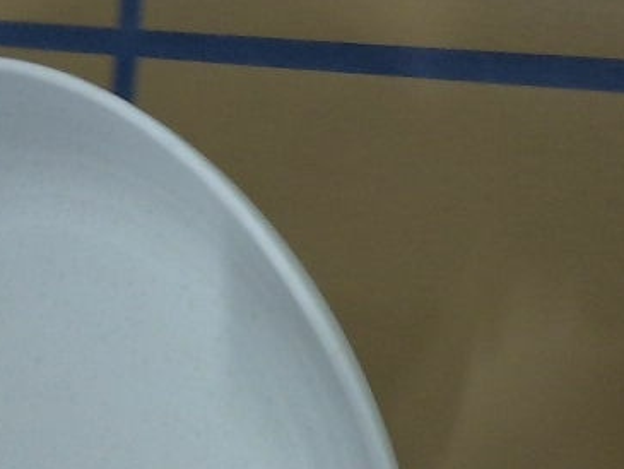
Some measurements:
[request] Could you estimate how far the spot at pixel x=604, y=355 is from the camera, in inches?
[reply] Close to 9.0 in.
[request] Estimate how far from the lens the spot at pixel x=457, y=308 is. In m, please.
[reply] Its depth is about 0.244 m.
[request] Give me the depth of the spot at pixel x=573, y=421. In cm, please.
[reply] 23.3 cm or so.
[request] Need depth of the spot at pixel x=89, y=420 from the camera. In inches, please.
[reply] 7.7 in from the camera.
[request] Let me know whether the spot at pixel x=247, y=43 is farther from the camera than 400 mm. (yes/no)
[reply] no
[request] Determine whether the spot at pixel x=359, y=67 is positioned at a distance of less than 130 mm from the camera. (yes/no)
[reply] no
